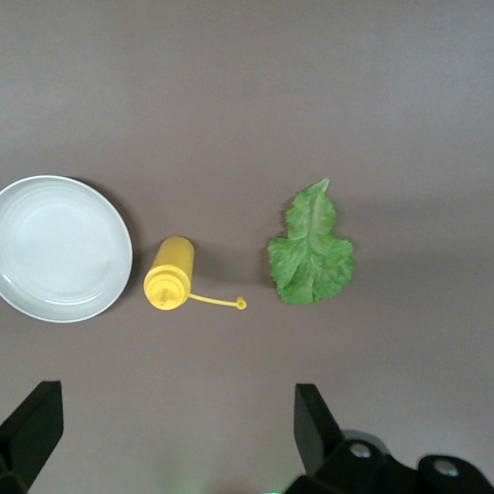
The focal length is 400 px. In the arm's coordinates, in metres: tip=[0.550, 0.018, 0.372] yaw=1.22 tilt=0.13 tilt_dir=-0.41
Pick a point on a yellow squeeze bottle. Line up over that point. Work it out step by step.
Yellow squeeze bottle: at (168, 282)
Going straight down, the gripper lands at: (199, 225)
Offset right in the picture ≈ -0.028 m
Offset up in the picture ≈ -0.028 m
Picture right, in the arm's axes = (cos(yaw), sin(yaw)) = (cos(1.22), sin(1.22)) = (0.344, 0.939)
Picture up, in the arm's axes = (-sin(yaw), cos(yaw)) = (-0.939, 0.344)
Move = offset right × picture right + offset up × picture up = -0.028 × (0.344, 0.939) + (-0.028) × (-0.939, 0.344) = (0.017, -0.036) m
Target = tip + move = (0.550, 0.018) + (0.017, -0.036) = (0.567, -0.018) m
Distance to move = √(0.017² + (-0.036)²) = 0.040 m
Already lined up (within 0.02 m)? 0.040 ≥ 0.02, so no
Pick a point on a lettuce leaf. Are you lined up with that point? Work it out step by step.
Lettuce leaf: at (312, 265)
Going straight down, the gripper lands at: (199, 225)
Offset right in the picture ≈ 0.149 m
Offset up in the picture ≈ -0.053 m
Picture right, in the arm's axes = (cos(yaw), sin(yaw)) = (cos(1.22), sin(1.22)) = (0.344, 0.939)
Picture up, in the arm's axes = (-sin(yaw), cos(yaw)) = (-0.939, 0.344)
Move = offset right × picture right + offset up × picture up = 0.149 × (0.344, 0.939) + (-0.053) × (-0.939, 0.344) = (0.101, 0.122) m
Target = tip + move = (0.550, 0.018) + (0.101, 0.122) = (0.651, 0.140) m
Distance to move = √(0.101² + 0.122²) = 0.158 m
Lined up (within 0.02 m)? 0.158 ≥ 0.02, so no
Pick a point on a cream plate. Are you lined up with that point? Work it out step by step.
Cream plate: at (54, 241)
Going straight down, the gripper lands at: (199, 225)
Offset right in the picture ≈ -0.194 m
Offset up in the picture ≈ -0.019 m
Picture right, in the arm's axes = (cos(yaw), sin(yaw)) = (cos(1.22), sin(1.22)) = (0.344, 0.939)
Picture up, in the arm's axes = (-sin(yaw), cos(yaw)) = (-0.939, 0.344)
Move = offset right × picture right + offset up × picture up = -0.194 × (0.344, 0.939) + (-0.019) × (-0.939, 0.344) = (-0.049, -0.189) m
Target = tip + move = (0.550, 0.018) + (-0.049, -0.189) = (0.501, -0.171) m
Distance to move = √((-0.049)² + (-0.189)²) = 0.195 m
Lined up (within 0.02 m)? 0.195 ≥ 0.02, so no
